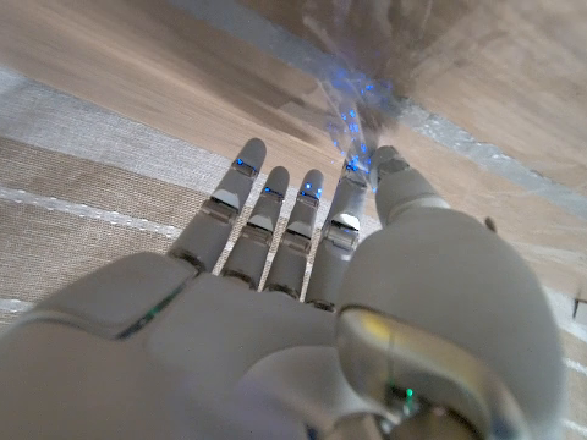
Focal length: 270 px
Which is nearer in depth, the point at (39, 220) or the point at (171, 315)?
I'd say the point at (171, 315).
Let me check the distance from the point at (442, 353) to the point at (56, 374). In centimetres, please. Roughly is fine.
About 7 cm, straight-line.
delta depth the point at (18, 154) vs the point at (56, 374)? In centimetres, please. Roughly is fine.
It's 23 cm farther away.
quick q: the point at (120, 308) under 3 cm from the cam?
No.
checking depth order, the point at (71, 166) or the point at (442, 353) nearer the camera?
The point at (442, 353).
